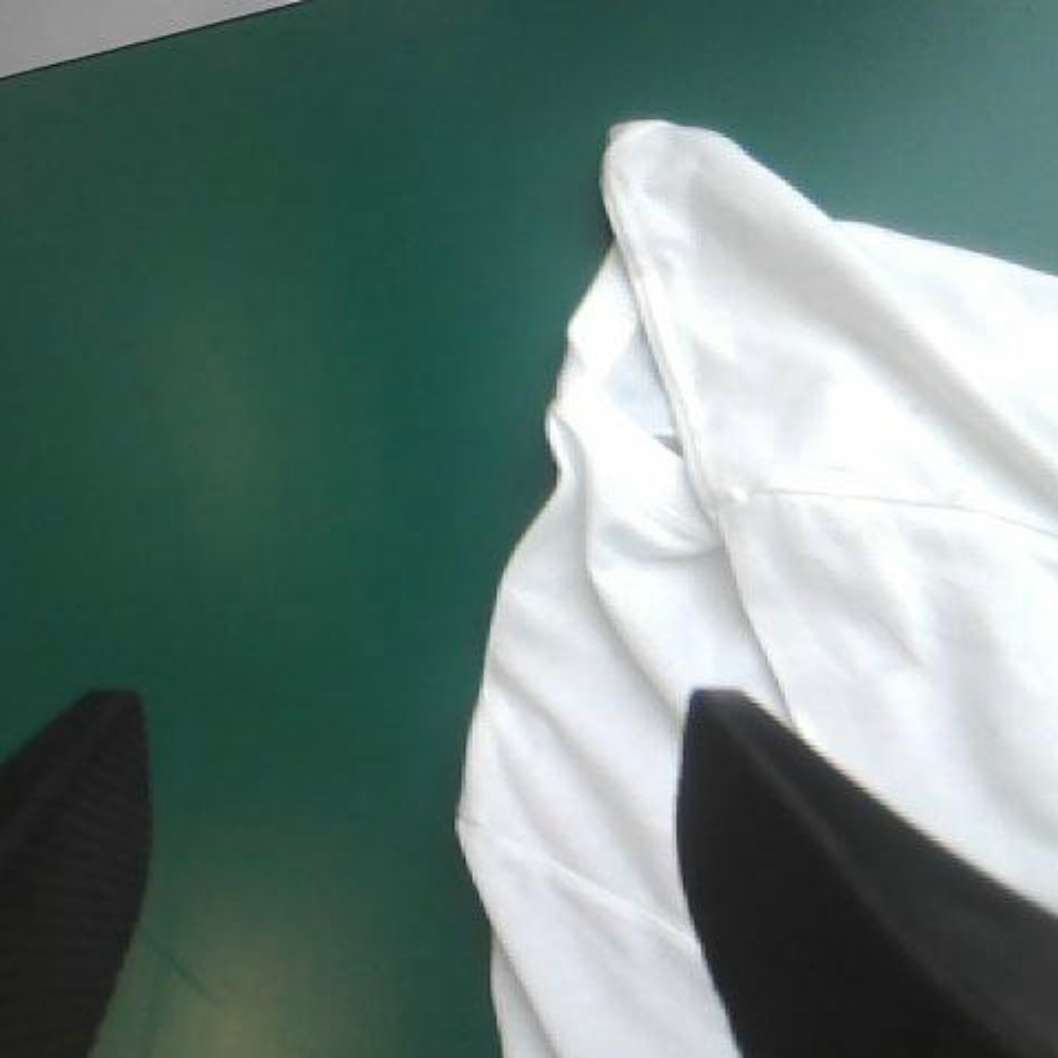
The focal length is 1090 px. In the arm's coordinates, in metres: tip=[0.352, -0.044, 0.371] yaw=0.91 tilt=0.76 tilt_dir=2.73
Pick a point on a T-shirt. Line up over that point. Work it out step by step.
T-shirt: at (863, 513)
Where the gripper would land: (613, 853)
Error right in the image ≈ 0.096 m
Error up in the image ≈ 0.108 m
Image right, in the arm's axes = (cos(yaw), sin(yaw)) = (cos(0.91), sin(0.91)) = (0.614, 0.790)
Image up, in the arm's axes = (-sin(yaw), cos(yaw)) = (-0.790, 0.614)
Move = error right · image right + error up · image up = 0.096 · (0.614, 0.790) + 0.108 · (-0.790, 0.614) = (-0.026, 0.142) m
New position = tip + move = (0.352, -0.044) + (-0.026, 0.142) = (0.326, 0.098) m
Length of the move = √((-0.026)² + 0.142²) = 0.144 m
Lined up before the move (within 0.02 m)? 0.144 ≥ 0.02, so no
